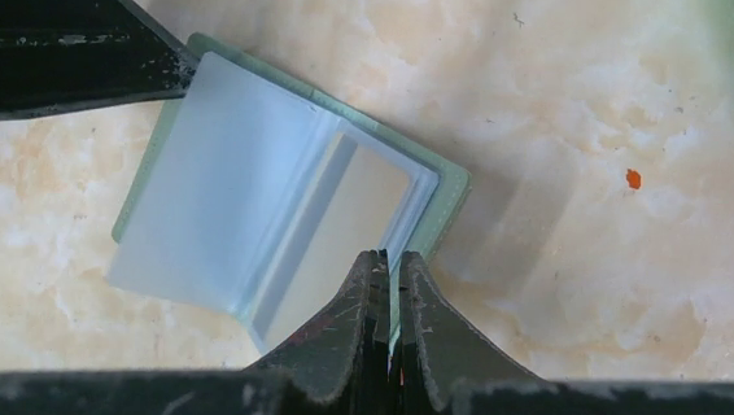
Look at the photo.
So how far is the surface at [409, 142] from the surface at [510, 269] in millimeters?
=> 62
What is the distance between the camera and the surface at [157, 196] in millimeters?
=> 256
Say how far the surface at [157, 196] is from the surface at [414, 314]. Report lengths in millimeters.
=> 189
